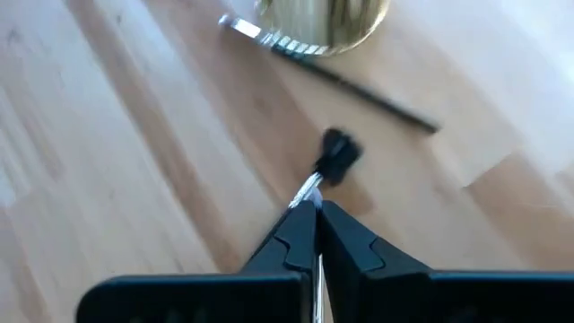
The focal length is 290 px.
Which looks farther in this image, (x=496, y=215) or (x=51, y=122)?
(x=51, y=122)

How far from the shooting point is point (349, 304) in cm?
6.8

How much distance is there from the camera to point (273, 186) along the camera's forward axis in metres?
0.158

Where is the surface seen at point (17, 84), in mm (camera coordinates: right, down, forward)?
(-171, -49, 180)

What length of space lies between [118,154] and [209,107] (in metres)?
0.059

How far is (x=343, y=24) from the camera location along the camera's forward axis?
0.156 m

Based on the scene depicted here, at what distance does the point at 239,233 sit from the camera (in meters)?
0.154

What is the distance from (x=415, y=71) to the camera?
16.6 cm

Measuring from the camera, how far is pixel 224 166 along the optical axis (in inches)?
6.37

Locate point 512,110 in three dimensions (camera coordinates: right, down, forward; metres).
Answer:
(0.122, -0.029, 0.158)

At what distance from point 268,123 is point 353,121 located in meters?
0.048

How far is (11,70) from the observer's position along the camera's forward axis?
0.183 metres

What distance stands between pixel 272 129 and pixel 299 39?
55 mm

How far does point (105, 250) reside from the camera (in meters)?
0.156

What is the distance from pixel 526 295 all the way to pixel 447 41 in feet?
0.564

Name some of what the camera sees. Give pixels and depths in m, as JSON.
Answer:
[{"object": "cup", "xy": [324, 21], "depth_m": 0.154}, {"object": "silver ferrule", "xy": [308, 190], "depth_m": 0.153}]

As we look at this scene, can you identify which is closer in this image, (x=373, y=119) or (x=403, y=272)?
(x=403, y=272)
